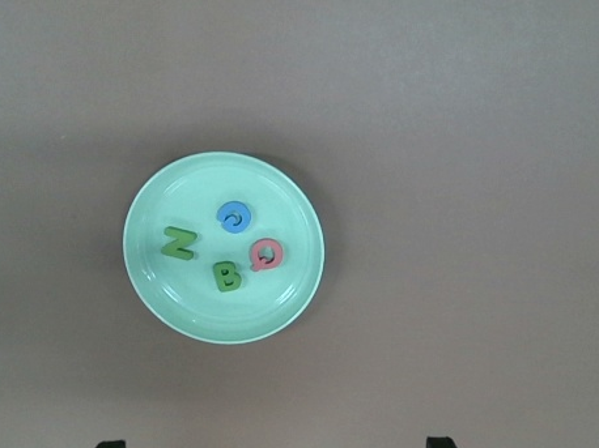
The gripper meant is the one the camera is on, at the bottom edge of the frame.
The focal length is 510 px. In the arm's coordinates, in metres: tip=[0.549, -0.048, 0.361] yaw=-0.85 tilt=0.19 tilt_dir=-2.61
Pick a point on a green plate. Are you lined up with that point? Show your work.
Green plate: at (221, 286)
Going straight down, the gripper lands at: (307, 217)
Error right in the image ≈ -0.092 m
Error up in the image ≈ -0.074 m
Image right, in the arm's axes = (cos(yaw), sin(yaw)) = (cos(-0.85), sin(-0.85)) = (0.660, -0.751)
Image up, in the arm's axes = (-sin(yaw), cos(yaw)) = (0.751, 0.660)
Move = error right * image right + error up * image up = -0.092 * (0.660, -0.751) + (-0.074) * (0.751, 0.660) = (-0.116, 0.020) m
New position = tip + move = (0.549, -0.048) + (-0.116, 0.020) = (0.433, -0.028) m
Length of the move = sqrt((-0.116)^2 + 0.020^2) = 0.118 m
Lined up (within 0.02 m)? 0.118 >= 0.02, so no
